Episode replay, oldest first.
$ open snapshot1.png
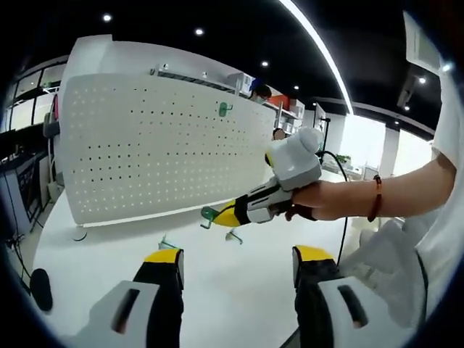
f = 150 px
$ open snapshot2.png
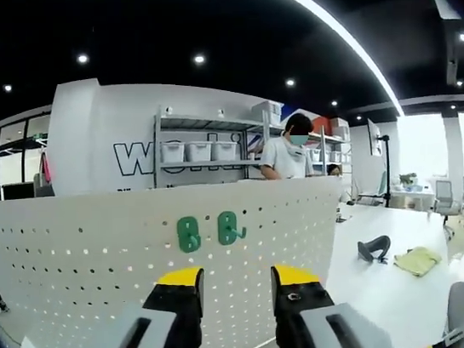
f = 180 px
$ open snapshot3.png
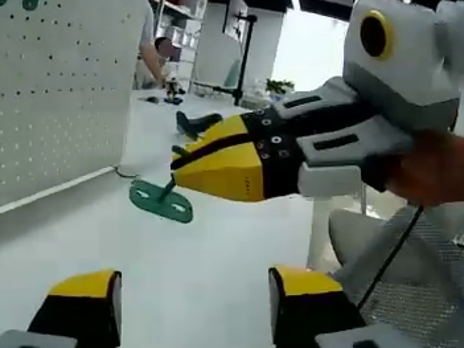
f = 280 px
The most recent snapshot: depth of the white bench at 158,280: 0.318 m
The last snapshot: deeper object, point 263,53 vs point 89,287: point 263,53
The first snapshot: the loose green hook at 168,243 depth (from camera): 0.307 m
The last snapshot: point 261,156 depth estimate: 0.136 m
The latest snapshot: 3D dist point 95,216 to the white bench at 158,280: 0.158 m
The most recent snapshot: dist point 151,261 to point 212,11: 6.010 m
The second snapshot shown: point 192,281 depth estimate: 0.085 m
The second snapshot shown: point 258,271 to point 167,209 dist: 0.169 m
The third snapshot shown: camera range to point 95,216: 0.396 m
